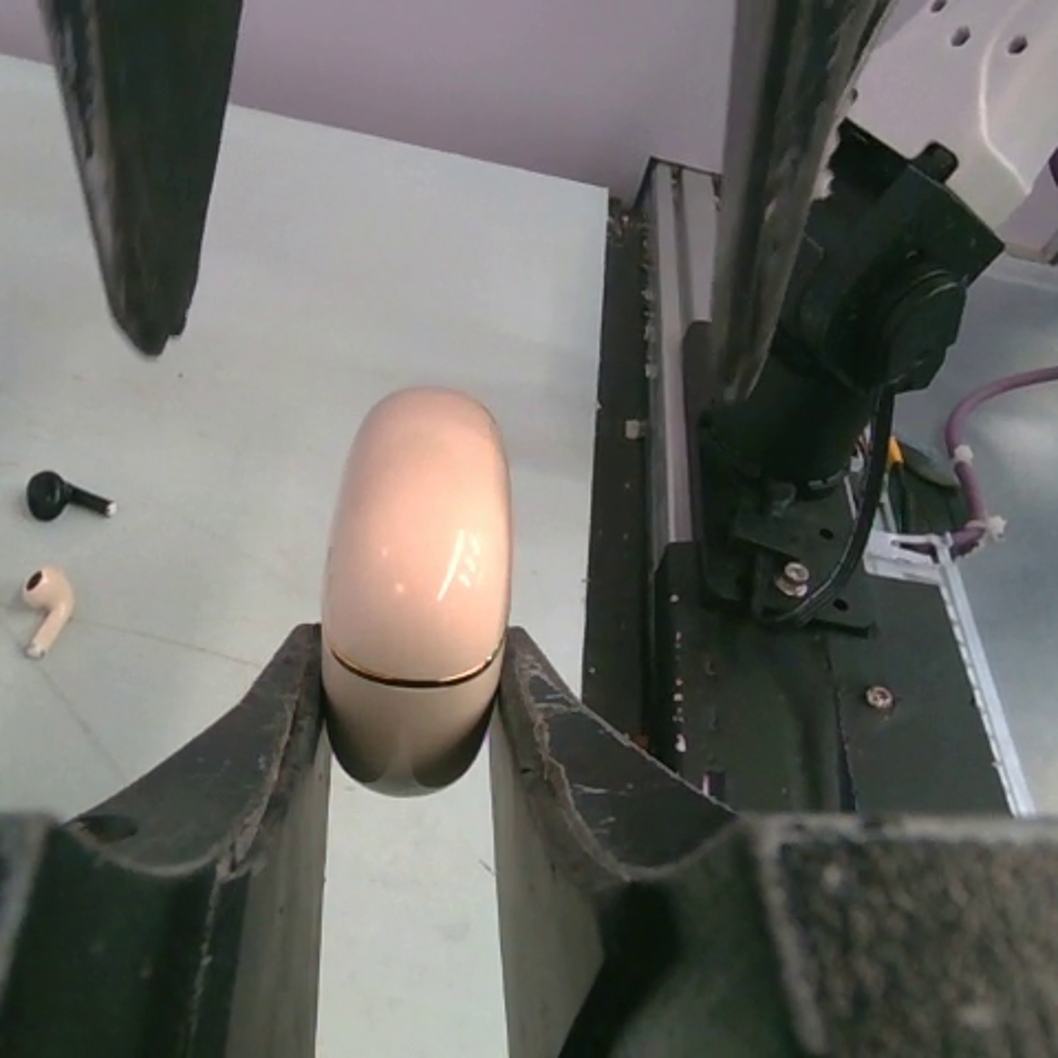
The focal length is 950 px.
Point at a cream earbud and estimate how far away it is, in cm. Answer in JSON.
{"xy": [49, 589], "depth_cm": 31.7}
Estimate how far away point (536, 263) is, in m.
0.545
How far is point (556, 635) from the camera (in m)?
0.354
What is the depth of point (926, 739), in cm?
34.0
